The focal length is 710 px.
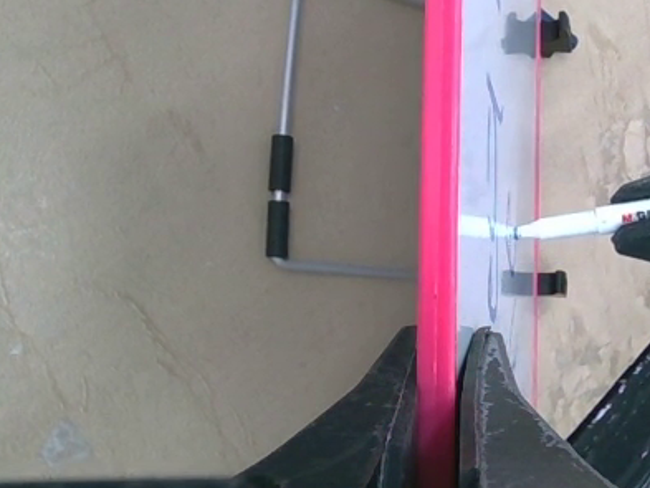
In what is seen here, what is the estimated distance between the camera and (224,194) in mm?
335

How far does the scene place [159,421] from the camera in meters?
0.32

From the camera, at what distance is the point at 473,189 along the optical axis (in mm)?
125

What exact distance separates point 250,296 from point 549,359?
18.6 centimetres

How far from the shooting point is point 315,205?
13.87 inches

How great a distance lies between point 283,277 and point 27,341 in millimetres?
104

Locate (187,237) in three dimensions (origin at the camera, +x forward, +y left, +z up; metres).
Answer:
(0.328, 0.057, 0.003)

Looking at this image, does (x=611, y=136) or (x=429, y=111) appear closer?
(x=429, y=111)

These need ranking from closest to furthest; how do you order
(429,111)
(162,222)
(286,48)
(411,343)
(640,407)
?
(429,111), (411,343), (162,222), (286,48), (640,407)

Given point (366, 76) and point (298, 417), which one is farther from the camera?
point (366, 76)

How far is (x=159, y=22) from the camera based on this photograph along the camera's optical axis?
1.080 feet

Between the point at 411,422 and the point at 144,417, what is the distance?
230mm

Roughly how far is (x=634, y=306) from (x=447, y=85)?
390 mm

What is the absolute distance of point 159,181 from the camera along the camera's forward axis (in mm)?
325

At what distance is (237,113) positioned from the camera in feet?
1.11

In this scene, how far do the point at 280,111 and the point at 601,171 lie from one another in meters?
0.22

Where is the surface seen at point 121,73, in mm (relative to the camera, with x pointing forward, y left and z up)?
(322, 83, 72)

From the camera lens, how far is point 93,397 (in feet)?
1.01

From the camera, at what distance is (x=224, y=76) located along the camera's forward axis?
339 millimetres

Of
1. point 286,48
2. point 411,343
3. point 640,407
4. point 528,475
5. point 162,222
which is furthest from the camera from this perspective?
point 640,407

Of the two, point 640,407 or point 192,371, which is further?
point 640,407

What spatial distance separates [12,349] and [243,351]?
8.8 centimetres

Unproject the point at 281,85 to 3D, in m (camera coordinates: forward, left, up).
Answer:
(0.349, 0.019, 0.076)
